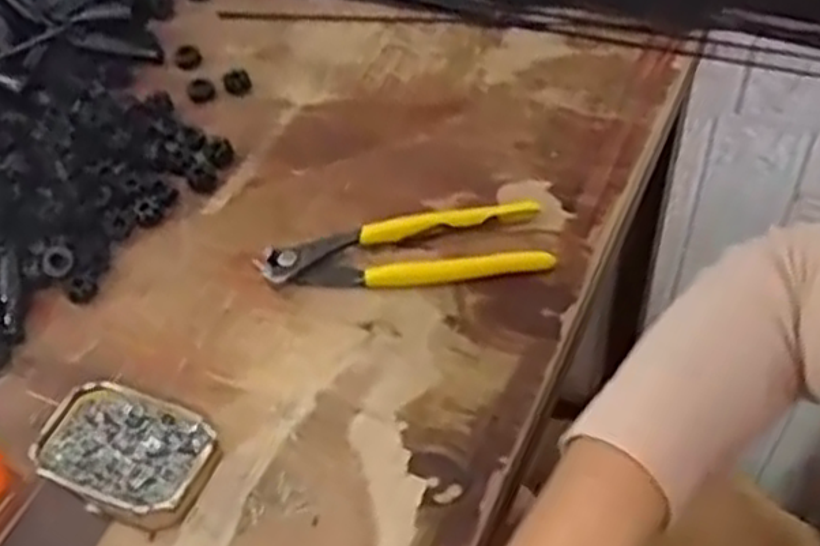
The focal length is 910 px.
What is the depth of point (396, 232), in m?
0.54
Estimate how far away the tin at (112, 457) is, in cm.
46.6
